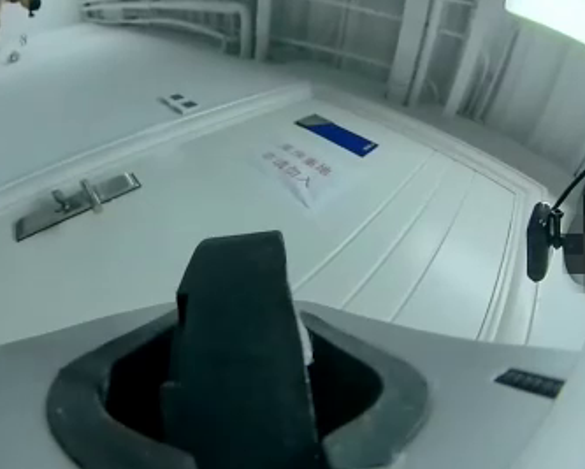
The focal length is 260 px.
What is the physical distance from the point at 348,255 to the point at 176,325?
0.472 meters

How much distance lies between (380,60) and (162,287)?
4.861 feet

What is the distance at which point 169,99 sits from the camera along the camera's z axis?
2.928 ft

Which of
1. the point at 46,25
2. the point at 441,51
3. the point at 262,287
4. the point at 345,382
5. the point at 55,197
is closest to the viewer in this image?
the point at 345,382

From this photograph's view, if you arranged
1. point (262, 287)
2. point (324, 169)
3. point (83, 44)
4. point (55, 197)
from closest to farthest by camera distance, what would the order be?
1. point (262, 287)
2. point (55, 197)
3. point (324, 169)
4. point (83, 44)

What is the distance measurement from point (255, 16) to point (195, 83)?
0.688m

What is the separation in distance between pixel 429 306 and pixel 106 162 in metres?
0.833

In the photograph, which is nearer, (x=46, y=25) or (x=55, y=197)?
(x=55, y=197)

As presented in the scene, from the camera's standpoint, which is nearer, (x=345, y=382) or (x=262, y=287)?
(x=345, y=382)

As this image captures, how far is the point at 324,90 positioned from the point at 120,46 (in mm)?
1936

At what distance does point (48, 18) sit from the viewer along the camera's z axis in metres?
2.472

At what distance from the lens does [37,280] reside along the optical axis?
0.371m

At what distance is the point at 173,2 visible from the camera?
1.538 metres

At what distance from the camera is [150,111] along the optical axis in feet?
2.695

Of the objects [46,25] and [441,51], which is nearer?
[441,51]

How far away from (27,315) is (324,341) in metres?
0.533

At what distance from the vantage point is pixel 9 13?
1705mm

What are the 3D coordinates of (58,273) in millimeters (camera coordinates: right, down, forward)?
(-433, 100, 393)

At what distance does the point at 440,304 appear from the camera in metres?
0.492

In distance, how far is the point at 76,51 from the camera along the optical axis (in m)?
1.451

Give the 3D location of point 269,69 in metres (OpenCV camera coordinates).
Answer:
(-0.096, -0.896, 1.261)

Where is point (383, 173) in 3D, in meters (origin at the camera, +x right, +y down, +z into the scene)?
(0.261, -0.164, 0.736)

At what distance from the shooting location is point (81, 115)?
761mm
